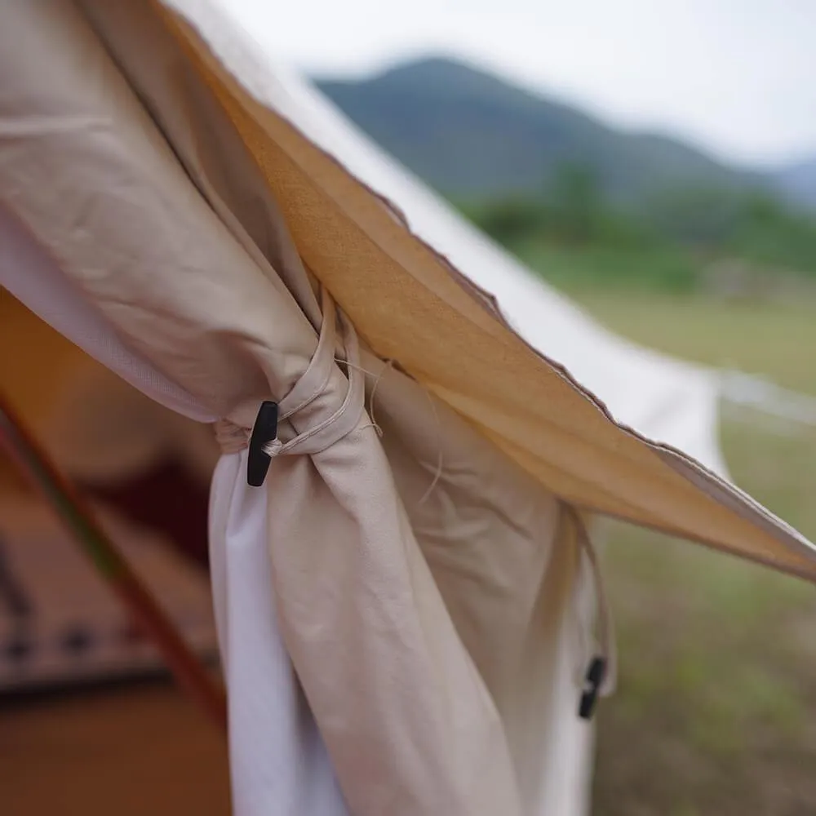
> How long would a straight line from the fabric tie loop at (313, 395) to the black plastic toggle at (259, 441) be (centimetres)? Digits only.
3.3
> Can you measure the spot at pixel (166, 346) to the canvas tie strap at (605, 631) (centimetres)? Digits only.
33.7
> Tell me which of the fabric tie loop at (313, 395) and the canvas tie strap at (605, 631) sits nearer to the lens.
fabric tie loop
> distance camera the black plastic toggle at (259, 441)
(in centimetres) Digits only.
54.2
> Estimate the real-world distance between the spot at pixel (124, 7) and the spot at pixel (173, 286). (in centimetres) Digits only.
12.4
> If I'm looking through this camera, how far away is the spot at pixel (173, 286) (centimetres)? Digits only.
51.1
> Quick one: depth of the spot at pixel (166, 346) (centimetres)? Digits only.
52.8
